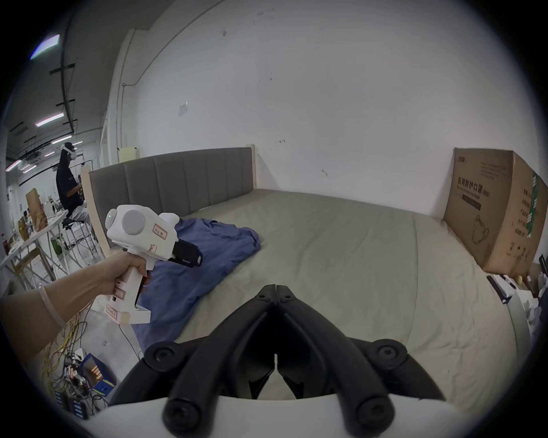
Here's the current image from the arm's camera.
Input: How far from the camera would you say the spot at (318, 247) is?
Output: 50.7 cm
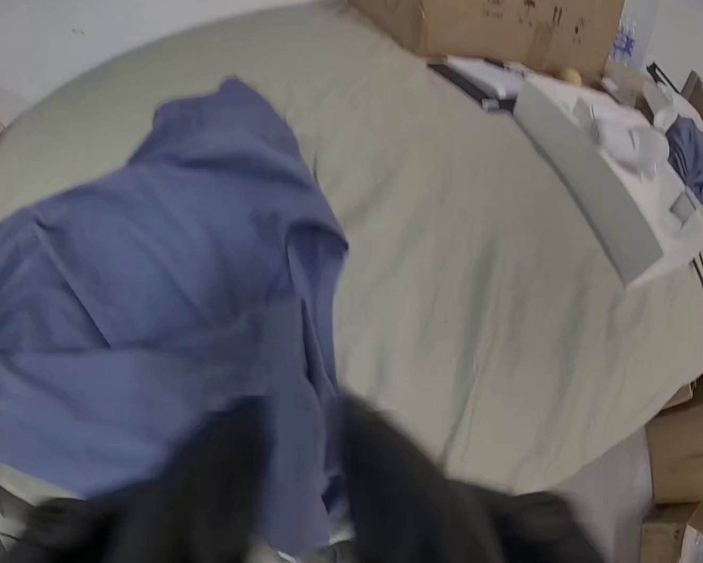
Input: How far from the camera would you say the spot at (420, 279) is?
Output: 22.8 cm
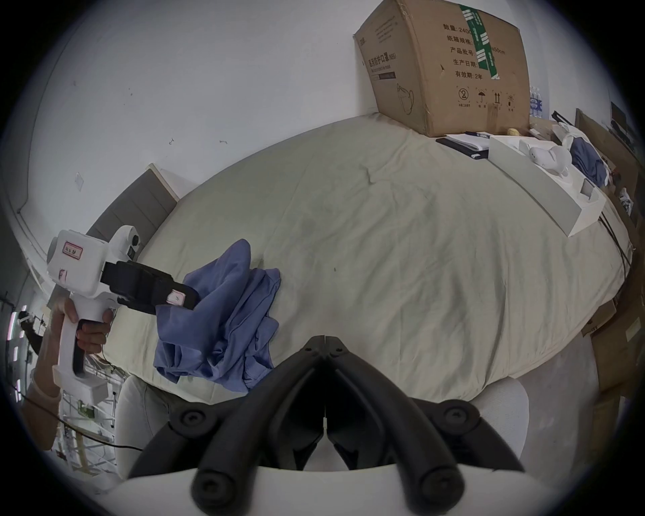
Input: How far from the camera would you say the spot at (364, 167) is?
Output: 41.4 cm
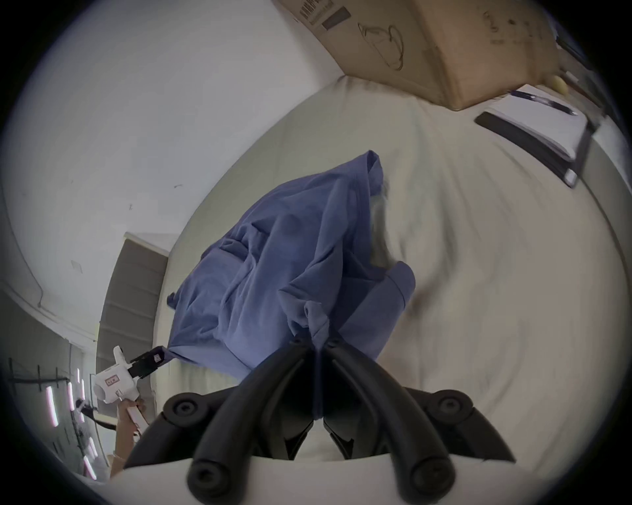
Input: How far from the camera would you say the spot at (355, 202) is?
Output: 18.9 cm
